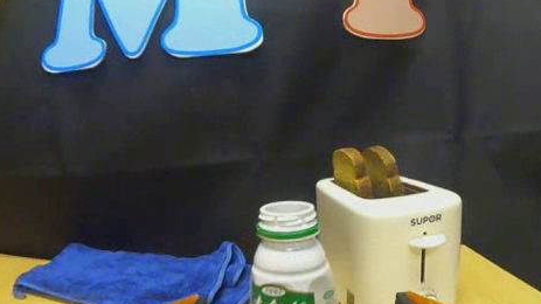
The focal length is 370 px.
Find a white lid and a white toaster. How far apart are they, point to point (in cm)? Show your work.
White lid: pixel (288, 218), depth ≈ 21.5 cm
White toaster: pixel (392, 239), depth ≈ 33.3 cm
Difference in the image plane ≈ 10.8 cm
Depth difference = 33.3 - 21.5 = 11.8 cm
Straight-line distance = √(difference in the image plane² + depth difference²) = √(10.8² + 11.8²) = 16.0 cm
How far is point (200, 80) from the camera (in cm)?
52.2
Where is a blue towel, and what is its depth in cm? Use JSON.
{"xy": [122, 282], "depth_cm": 43.0}
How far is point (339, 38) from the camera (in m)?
0.552
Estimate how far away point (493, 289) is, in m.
0.415
